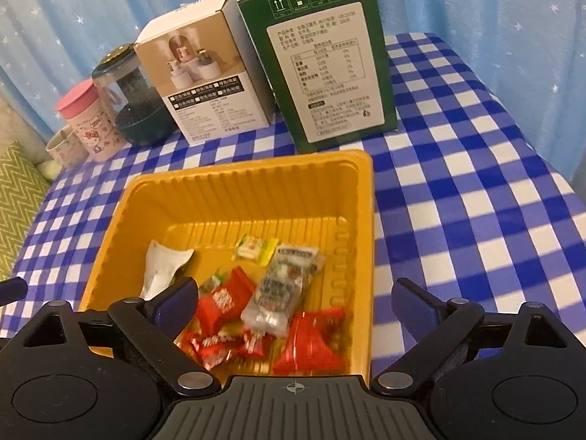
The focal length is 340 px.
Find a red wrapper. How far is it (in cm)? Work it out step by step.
Pixel: (223, 305)
Edge pixels: (213, 290), (238, 318)
Span in pixels = sqrt((238 - 213)^2 + (318 - 290)^2) = 38 px
Physical span ≈ 3.3 cm
Distance = focal length * physical span / span in pixels = 340 * 3.3 / 38 = 29.5 cm
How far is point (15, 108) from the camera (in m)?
0.969
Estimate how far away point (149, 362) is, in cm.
6.1
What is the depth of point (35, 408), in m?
0.038
